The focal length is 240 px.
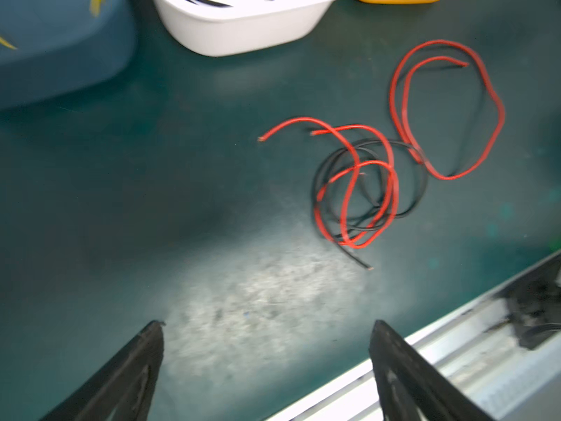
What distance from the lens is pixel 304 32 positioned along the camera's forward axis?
0.677 ft

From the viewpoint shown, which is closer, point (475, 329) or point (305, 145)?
point (305, 145)

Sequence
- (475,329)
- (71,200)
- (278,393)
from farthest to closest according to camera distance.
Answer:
(475,329), (278,393), (71,200)

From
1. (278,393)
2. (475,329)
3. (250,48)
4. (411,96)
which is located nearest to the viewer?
(250,48)

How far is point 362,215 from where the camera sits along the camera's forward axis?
0.790 feet

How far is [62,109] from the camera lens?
0.17 metres

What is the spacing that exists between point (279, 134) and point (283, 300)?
0.14m

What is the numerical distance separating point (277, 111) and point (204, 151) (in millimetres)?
75

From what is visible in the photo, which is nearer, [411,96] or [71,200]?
[71,200]

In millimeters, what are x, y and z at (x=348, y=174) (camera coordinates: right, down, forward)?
(66, -34, 237)

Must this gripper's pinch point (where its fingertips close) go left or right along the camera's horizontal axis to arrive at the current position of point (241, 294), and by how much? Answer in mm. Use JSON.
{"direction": "left", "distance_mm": 28}

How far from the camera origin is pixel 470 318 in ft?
0.91

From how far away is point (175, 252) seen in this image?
7.65 inches

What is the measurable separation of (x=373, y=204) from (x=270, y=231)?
10.9 centimetres

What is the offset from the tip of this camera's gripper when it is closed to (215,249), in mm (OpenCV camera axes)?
(-50, -16, 108)

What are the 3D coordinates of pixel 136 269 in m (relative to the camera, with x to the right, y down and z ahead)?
(-0.118, 0.045, 0.186)

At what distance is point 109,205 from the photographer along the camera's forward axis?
0.18 metres

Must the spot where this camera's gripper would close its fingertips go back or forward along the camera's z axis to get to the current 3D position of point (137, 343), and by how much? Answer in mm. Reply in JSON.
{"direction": "back", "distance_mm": 18}

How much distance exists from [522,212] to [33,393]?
50.1 cm

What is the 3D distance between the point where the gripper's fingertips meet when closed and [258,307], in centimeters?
12.4

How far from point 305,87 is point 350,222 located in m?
0.13

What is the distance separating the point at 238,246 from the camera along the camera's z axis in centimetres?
20.9

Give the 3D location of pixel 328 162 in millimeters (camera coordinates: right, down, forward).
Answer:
(45, -44, 231)

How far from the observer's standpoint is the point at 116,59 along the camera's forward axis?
159 millimetres

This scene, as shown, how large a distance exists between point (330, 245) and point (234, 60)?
183 mm

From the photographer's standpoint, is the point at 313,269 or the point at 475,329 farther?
the point at 475,329

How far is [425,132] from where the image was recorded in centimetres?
26.0
